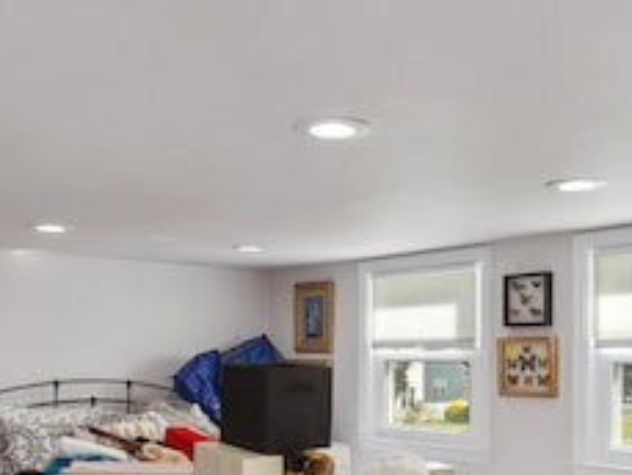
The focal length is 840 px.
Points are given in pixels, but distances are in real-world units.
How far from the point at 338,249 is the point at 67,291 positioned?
164 centimetres

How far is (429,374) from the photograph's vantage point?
4.82 metres

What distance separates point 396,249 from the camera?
15.4 ft

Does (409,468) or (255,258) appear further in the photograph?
(255,258)

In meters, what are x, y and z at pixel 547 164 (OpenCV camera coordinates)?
(0.72, -0.21, 2.69)

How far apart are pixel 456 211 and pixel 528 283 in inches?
37.5

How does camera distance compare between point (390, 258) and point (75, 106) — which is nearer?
point (75, 106)

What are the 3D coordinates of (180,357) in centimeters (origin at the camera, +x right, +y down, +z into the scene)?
(-88, 79, 538)

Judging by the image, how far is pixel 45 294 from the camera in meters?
4.89

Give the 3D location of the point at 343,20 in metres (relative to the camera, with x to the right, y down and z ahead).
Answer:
(0.05, -0.38, 1.59)

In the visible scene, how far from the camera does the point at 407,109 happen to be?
2.12 meters

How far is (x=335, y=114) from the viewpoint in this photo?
216 cm

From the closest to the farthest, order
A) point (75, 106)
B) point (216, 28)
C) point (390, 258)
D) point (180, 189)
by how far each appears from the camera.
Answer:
point (216, 28) < point (75, 106) < point (180, 189) < point (390, 258)

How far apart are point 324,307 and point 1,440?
2.12 meters

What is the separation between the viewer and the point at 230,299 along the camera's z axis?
567 cm

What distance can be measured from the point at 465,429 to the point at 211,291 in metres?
1.96

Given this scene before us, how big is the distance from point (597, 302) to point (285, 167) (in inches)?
78.9

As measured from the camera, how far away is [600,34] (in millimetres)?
1657

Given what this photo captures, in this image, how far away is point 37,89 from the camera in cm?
199

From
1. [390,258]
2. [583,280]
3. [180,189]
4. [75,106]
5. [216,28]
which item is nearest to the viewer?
[216,28]

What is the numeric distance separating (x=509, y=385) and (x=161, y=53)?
303 centimetres

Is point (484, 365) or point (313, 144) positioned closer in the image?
point (313, 144)

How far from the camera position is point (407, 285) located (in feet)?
16.4
